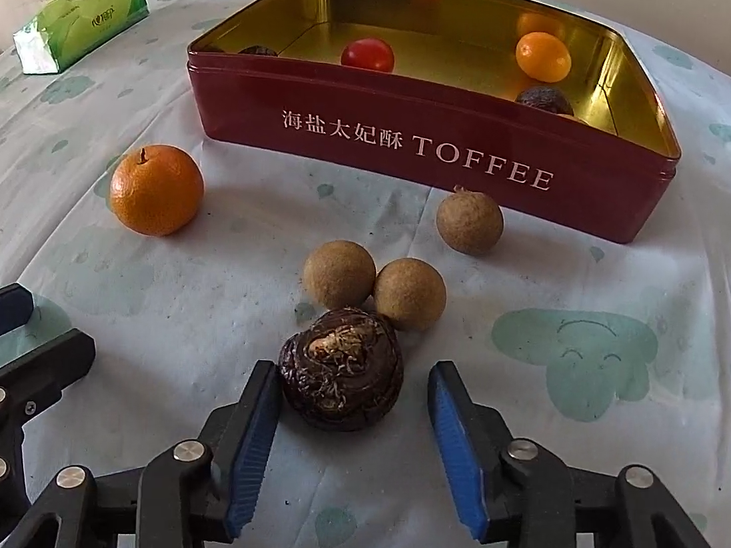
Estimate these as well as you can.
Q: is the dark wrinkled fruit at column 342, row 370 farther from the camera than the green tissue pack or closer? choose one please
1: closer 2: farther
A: 1
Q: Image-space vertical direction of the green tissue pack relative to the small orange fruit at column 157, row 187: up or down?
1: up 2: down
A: 1
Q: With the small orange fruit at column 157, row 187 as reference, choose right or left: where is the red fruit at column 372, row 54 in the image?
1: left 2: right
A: 2
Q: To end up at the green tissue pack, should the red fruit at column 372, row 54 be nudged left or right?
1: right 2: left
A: 2
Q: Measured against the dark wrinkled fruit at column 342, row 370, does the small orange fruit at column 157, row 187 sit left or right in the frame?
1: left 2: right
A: 1
